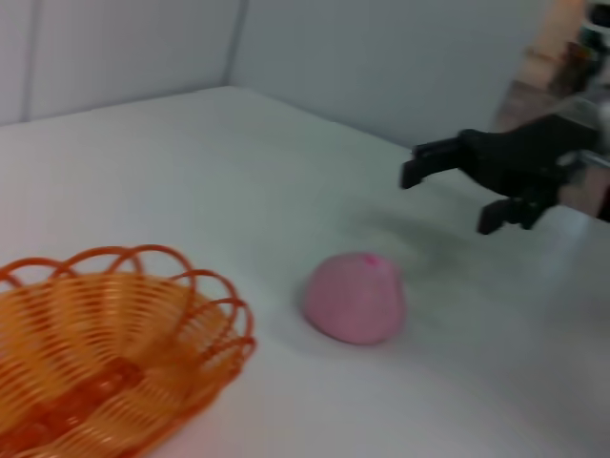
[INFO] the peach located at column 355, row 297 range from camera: 13.0 in
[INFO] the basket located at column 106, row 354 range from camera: 11.0 in
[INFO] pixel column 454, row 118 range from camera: 30.1 in
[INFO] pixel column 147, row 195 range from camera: 17.9 in
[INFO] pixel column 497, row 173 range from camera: 16.5 in
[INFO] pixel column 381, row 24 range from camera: 29.4 in
